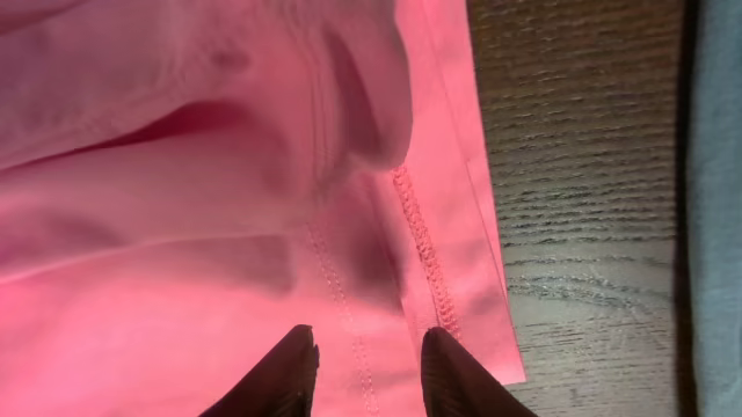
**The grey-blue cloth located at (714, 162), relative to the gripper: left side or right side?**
right

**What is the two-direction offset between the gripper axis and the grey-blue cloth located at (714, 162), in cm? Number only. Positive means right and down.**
(8.4, -4.3)

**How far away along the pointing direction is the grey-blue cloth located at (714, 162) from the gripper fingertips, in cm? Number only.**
1.6

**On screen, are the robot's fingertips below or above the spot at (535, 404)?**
above

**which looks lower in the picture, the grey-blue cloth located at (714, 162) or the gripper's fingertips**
the gripper's fingertips

